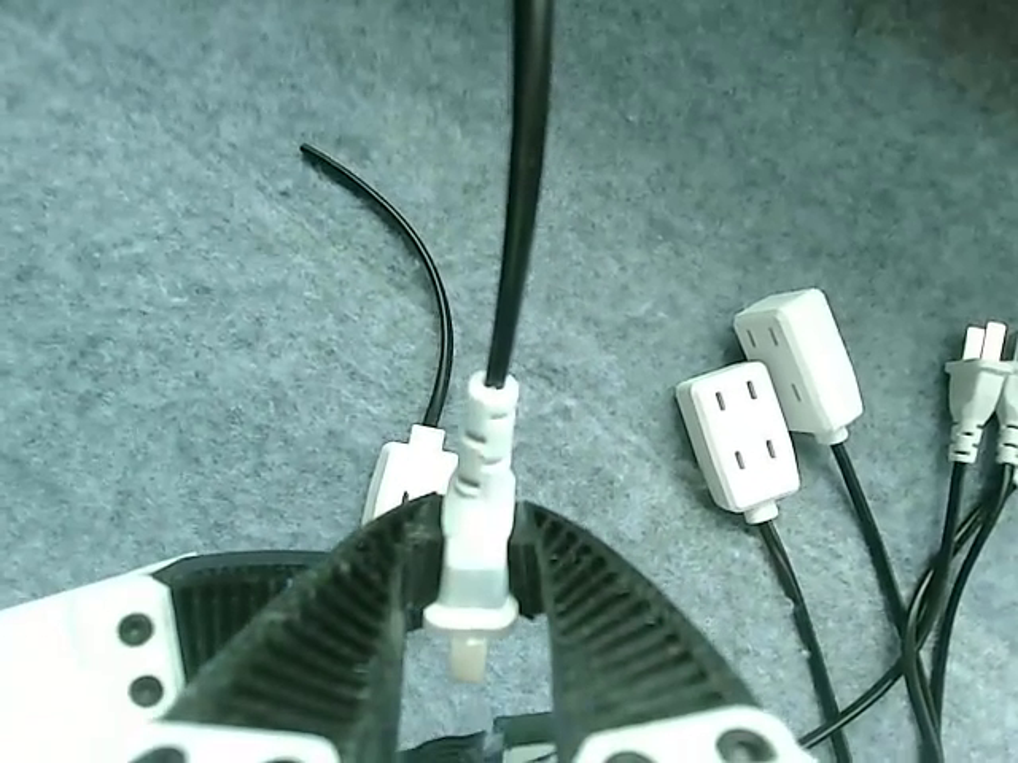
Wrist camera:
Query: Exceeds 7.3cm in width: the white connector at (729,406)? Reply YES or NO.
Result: NO.
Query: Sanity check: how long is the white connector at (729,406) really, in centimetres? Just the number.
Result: 5.8
